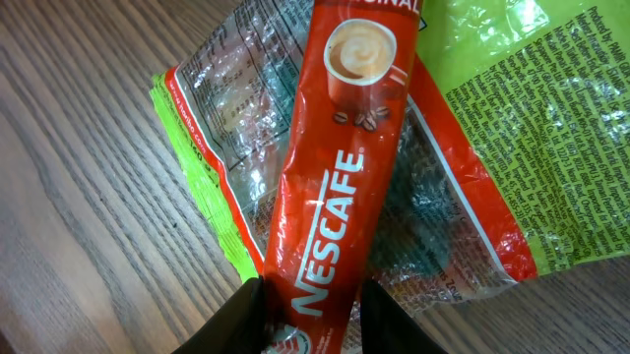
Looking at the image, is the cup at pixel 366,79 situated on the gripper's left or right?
right

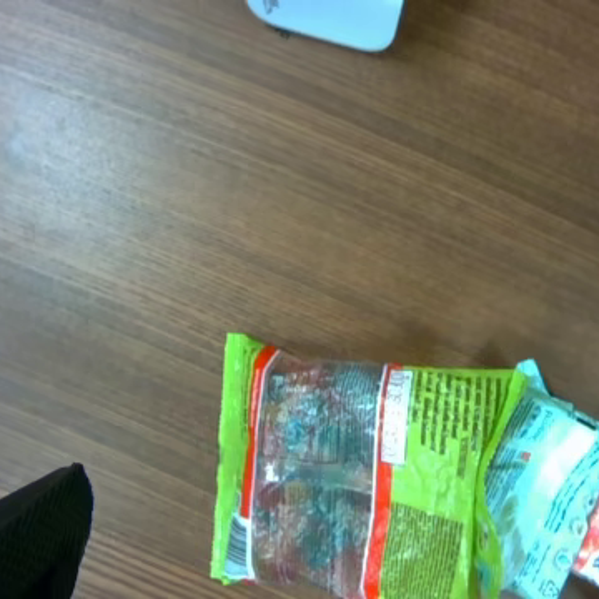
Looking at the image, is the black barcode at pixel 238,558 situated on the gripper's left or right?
left

